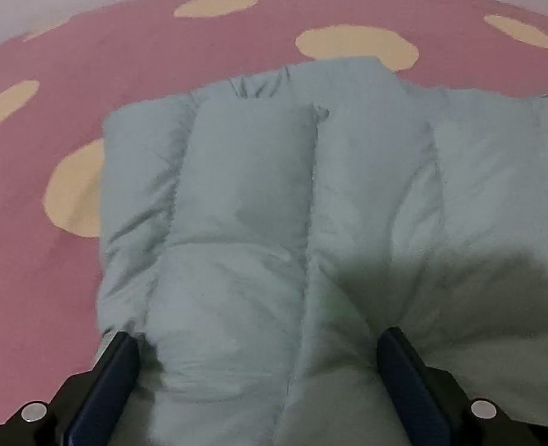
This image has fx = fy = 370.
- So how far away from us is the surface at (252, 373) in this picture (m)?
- 0.103 meters
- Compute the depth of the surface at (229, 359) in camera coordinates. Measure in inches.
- 4.2 inches
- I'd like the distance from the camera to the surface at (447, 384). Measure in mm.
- 80 millimeters
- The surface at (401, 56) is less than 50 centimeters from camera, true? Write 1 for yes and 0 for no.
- 1
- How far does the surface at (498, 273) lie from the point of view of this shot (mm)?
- 119 millimeters
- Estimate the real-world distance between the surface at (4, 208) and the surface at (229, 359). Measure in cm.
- 25.5 centimeters
